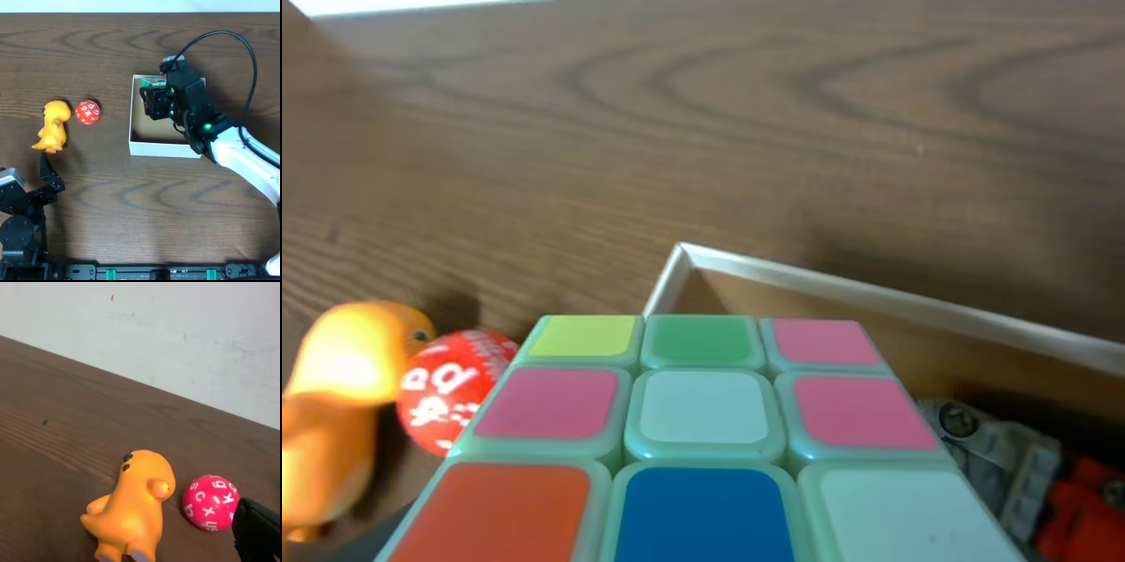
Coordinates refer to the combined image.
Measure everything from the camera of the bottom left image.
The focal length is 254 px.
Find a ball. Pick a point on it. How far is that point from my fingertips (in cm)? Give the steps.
Where the fingertips would meet: at (107, 511), depth ≈ 9.5 cm
Ball: at (210, 502), depth ≈ 28.0 cm
Forward = object depth - fingertip depth = 28.0 - 9.5 = 18.5 cm
Right of the fingertips ≈ 11.3 cm
Down from the fingertips ≈ 5.5 cm
Total distance = √(forward² + right² + down²) = √(18.5² + 11.3² + 5.5²) = 22.4 cm
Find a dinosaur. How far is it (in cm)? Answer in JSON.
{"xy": [136, 507], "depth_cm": 23.0}
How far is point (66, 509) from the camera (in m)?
0.29
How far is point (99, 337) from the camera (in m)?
0.60
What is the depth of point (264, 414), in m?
0.57
